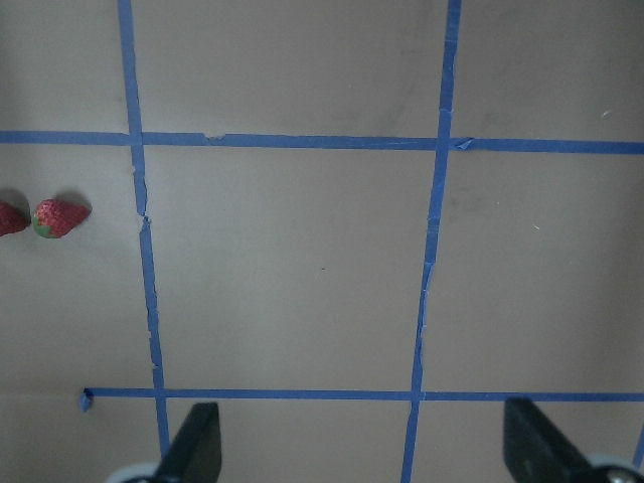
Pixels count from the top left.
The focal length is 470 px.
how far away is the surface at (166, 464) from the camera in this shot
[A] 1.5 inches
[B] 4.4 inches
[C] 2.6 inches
[B] 4.4 inches
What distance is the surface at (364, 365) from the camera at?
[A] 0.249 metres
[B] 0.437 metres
[B] 0.437 metres
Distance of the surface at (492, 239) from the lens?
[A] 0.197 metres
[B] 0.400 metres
[B] 0.400 metres
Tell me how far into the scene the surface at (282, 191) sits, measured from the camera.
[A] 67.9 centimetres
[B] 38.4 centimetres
[B] 38.4 centimetres
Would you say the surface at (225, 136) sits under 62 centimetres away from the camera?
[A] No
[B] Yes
[B] Yes
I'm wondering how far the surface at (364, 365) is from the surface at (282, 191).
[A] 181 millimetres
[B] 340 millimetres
[A] 181 millimetres
